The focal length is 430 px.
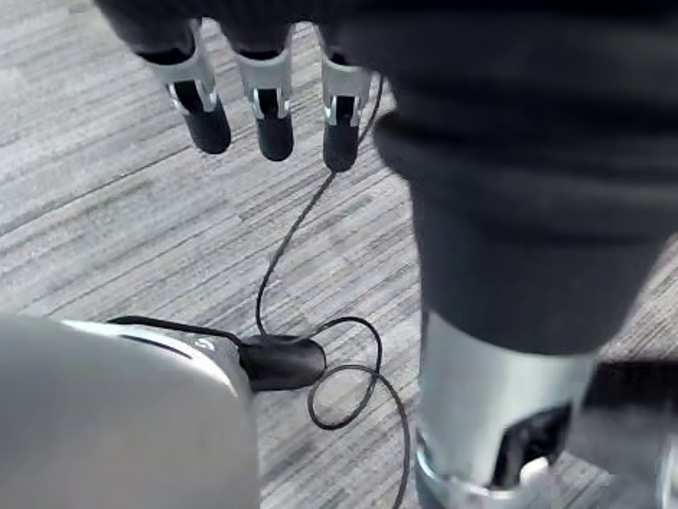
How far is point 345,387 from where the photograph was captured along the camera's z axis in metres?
0.54

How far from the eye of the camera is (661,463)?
0.634ft

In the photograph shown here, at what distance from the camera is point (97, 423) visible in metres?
0.12

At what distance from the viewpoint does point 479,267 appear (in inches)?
2.49

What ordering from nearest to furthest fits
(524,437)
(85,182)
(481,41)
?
(481,41), (524,437), (85,182)

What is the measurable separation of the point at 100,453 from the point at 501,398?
102 millimetres

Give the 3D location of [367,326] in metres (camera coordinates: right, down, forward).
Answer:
(0.036, 0.093, 0.562)

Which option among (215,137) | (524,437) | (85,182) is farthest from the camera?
(85,182)

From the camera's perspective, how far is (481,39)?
0.144 ft

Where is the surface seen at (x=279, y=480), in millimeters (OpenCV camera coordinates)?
(-69, 258, 508)

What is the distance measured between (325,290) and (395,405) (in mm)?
168

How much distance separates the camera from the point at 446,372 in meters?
0.10

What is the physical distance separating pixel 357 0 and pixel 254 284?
1.693 ft

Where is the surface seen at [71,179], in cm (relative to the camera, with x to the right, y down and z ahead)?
(-33.3, -9.4, 53.7)

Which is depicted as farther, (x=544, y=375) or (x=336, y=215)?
(x=336, y=215)

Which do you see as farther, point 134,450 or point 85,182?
point 85,182

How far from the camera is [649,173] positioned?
0.05 m

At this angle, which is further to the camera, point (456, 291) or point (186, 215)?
point (186, 215)

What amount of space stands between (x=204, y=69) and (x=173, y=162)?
45.4cm

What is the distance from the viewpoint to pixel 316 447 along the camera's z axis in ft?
1.71

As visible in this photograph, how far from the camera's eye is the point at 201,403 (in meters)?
0.19

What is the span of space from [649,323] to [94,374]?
73.0 cm

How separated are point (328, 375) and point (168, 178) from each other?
32.4 centimetres
